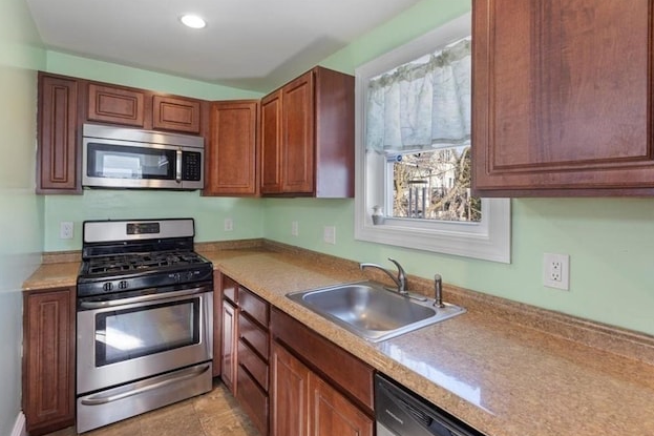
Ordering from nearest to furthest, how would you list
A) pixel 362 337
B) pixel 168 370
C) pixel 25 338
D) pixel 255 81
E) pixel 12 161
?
pixel 362 337
pixel 12 161
pixel 25 338
pixel 168 370
pixel 255 81

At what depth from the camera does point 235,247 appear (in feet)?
10.1

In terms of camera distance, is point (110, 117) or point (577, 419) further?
point (110, 117)

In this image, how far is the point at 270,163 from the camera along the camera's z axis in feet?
7.88

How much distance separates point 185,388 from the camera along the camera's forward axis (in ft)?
7.34

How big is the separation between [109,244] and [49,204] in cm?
46

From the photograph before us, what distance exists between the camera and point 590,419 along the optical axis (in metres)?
0.71

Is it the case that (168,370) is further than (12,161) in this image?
Yes

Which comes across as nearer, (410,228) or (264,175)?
(410,228)

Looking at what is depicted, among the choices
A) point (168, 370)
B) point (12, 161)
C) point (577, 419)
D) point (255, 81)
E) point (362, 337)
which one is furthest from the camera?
point (255, 81)

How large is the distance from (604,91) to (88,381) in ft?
8.70

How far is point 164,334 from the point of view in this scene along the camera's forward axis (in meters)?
2.17

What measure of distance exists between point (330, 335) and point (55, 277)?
1719 mm

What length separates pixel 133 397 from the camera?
2.06 meters

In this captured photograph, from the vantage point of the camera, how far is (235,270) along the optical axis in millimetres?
2140

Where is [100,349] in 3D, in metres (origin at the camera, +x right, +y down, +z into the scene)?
(-1.34, 0.77, 1.96)

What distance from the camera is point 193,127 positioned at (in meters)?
2.58

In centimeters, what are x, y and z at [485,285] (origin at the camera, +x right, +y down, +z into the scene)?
(67, 28, 141)

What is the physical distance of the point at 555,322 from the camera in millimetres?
1171

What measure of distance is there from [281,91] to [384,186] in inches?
37.2

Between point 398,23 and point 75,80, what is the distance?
2.04 m

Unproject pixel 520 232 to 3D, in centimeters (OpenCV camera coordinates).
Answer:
(75, 6, 130)

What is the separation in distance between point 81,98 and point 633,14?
107 inches
